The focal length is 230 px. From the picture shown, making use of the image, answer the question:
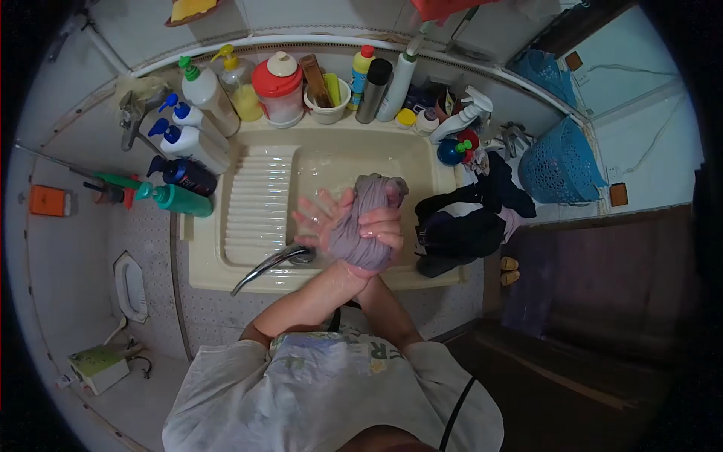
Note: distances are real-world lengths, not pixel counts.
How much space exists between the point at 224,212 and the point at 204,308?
3.232 feet

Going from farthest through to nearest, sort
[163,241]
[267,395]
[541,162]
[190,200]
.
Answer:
[163,241]
[541,162]
[190,200]
[267,395]

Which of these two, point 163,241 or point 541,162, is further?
point 163,241

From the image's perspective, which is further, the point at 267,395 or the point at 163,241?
the point at 163,241

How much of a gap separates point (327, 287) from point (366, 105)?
1.525ft

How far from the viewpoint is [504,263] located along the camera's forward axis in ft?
4.811

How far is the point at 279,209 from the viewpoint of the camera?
2.081ft

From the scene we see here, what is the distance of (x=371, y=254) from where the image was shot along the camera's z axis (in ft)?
0.882

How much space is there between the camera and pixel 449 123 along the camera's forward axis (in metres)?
0.555

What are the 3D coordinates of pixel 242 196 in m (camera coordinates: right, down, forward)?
(-0.338, -0.074, 0.618)

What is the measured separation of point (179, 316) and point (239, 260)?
3.536 ft

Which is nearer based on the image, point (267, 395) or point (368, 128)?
point (267, 395)

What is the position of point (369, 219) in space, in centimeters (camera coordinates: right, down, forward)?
(1.5, -0.2, 27.9)

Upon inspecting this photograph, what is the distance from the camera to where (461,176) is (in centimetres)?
66.8

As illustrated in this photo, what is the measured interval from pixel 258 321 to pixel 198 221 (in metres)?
0.383

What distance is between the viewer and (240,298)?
1.234 m

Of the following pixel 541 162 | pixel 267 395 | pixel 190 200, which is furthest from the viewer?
pixel 541 162

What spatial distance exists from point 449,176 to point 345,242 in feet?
1.692

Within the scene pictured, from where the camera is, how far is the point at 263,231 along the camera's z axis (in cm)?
60.8

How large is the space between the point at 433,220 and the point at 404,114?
322mm

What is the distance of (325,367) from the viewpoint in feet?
0.802

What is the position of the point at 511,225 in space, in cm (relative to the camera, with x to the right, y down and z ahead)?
(58.0, 1.7, 73.4)

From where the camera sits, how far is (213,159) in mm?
490
